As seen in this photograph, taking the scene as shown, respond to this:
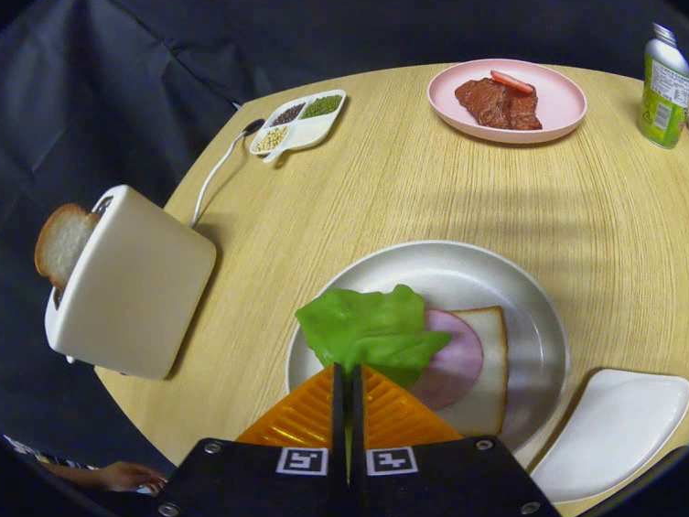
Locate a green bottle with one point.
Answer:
[665,87]

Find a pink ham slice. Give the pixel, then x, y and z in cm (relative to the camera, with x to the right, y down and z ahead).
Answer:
(458, 358), at (7.3, 7.5, 17.5)

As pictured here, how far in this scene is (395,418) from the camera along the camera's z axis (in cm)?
9.4

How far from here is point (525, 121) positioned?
0.804ft

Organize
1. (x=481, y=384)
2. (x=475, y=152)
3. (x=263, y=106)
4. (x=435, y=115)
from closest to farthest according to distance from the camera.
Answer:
(x=481, y=384), (x=475, y=152), (x=435, y=115), (x=263, y=106)

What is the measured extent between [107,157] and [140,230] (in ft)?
2.44

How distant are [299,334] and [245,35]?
89.7 centimetres

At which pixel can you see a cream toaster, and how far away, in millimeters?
(136, 286), 257 millimeters

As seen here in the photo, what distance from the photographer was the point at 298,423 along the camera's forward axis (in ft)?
0.30

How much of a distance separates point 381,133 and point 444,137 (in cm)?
8.8

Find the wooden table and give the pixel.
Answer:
(652, 235)

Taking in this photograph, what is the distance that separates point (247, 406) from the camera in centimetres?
24.5

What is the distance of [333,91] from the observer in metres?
0.44

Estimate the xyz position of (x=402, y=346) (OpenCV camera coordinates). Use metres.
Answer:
(0.031, 0.054, 0.153)

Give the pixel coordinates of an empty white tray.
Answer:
(617,433)

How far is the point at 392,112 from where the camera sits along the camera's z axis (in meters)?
0.37

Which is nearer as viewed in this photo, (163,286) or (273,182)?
(163,286)

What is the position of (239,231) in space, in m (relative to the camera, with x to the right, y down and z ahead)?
(-0.137, -0.039, 0.373)

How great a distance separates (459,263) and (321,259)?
136 mm

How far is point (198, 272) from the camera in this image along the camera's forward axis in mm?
326

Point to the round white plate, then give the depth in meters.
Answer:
(533, 309), 0.170 meters

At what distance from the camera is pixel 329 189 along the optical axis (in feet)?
1.12

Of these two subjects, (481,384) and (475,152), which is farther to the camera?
(475,152)
